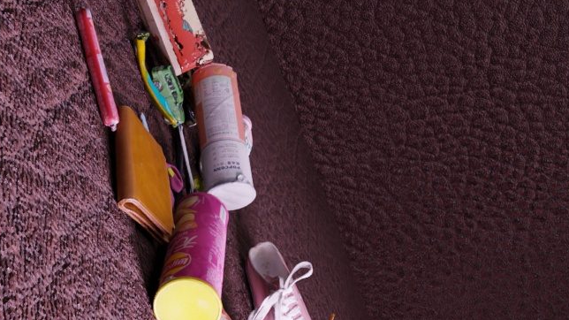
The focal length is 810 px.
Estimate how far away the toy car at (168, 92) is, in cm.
115.6
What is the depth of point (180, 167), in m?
1.114
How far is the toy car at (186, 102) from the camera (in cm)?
129.8
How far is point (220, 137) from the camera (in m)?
1.125
